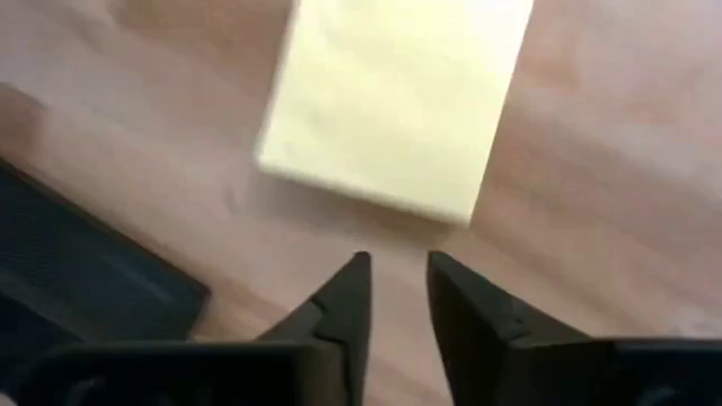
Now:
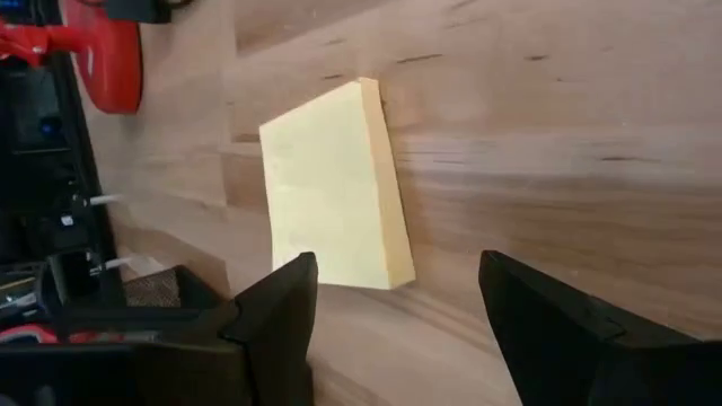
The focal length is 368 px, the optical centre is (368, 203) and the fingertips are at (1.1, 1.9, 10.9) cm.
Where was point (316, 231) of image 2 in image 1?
[362, 123]
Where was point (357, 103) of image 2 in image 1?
out of view
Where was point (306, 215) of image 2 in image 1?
[356, 100]
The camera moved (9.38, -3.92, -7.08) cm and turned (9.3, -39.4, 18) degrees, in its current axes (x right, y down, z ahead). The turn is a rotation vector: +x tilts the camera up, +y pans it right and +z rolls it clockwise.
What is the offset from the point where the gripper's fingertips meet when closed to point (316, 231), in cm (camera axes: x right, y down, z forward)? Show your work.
Match in image 1: (362, 123)
Lens distortion: small
With the camera's turn undone = (362, 123) rotated by (-9.3, 39.4, -18) degrees = (628, 134)
Parallax in x = 628 - 316 = 312 px
Pixels from centre = 628 - 368 = 260 px
Depth = (focal length * move right - pixels from centre * move ahead) / parallax = (368 * 9.38 - 260 * (-7.08)) / 312 = (3451.84 - (-1840.8)) / 312 = 5292.64 / 312 = 17.0 cm
Right of the camera = (x - centre x) * depth / focal length = (316 - 368) * 17.0 / 368 = -2.4 cm
Down from the camera = (y - centre y) * depth / focal length = (231 - 203) * 17.0 / 368 = 1.3 cm
From the fingertips = (right, down, depth) - fingertips = (-2.4, 1.3, 17.0) - (1.1, 1.9, 10.9) = (-3.5, -0.6, 6.1) cm
Would the fingertips close on that exact spot? no
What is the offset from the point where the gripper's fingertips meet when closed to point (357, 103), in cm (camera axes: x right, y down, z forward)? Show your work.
Match in image 1: out of view, so can't triangulate
Depth ≈ 13.6 cm
Right of the camera = (x - centre x) * depth / focal length = (357 - 368) * 13.6 / 368 = -0.4 cm
Down from the camera = (y - centre y) * depth / focal length = (103 - 203) * 13.6 / 368 = -3.7 cm
From the fingertips = (right, down, depth) - fingertips = (-0.4, -3.7, 13.6) - (1.1, 1.9, 10.9) = (-1.5, -5.6, 2.7) cm
Would the fingertips close on that exact spot? no
